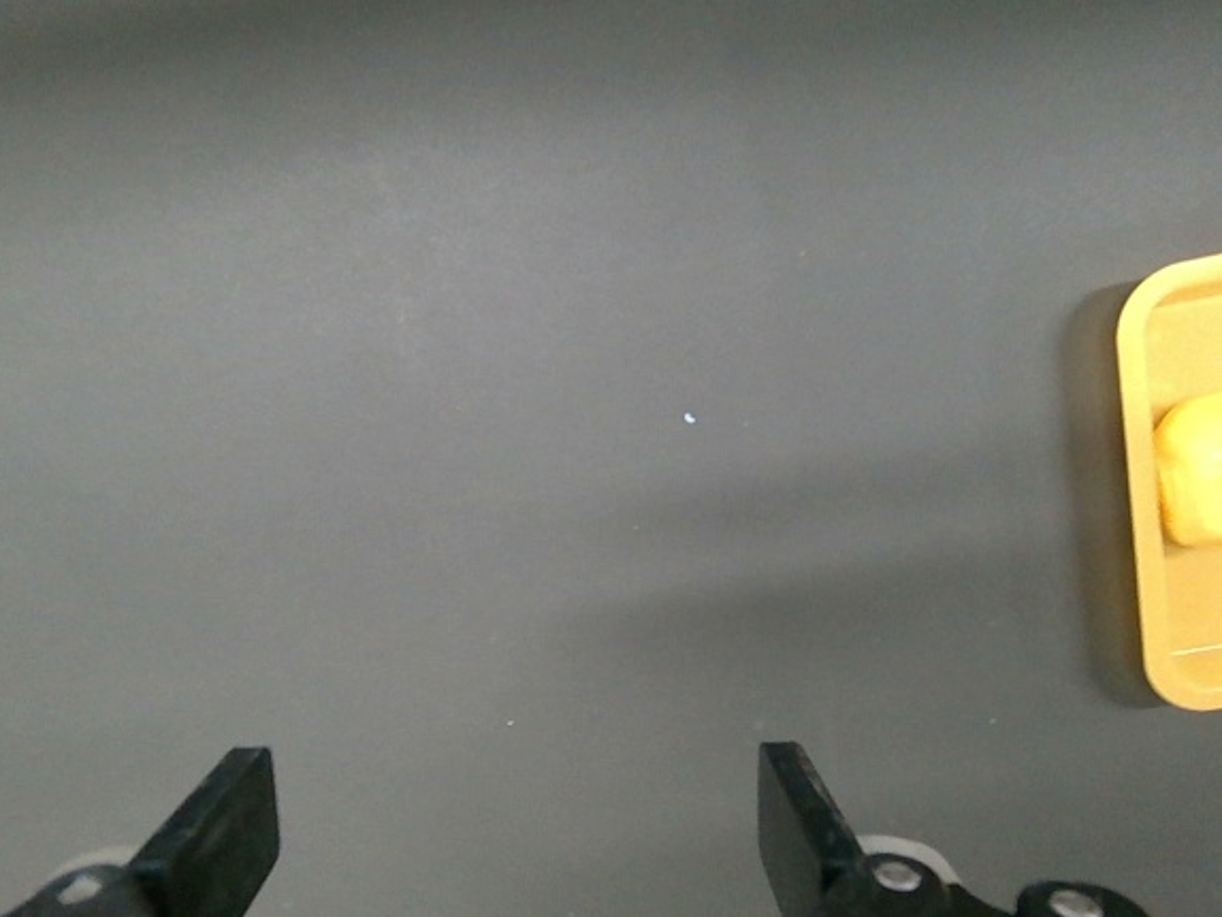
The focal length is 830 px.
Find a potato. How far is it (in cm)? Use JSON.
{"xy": [1206, 463], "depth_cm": 44.3}
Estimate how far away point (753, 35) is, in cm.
45.6
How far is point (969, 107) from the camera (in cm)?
45.9
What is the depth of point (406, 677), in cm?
53.2
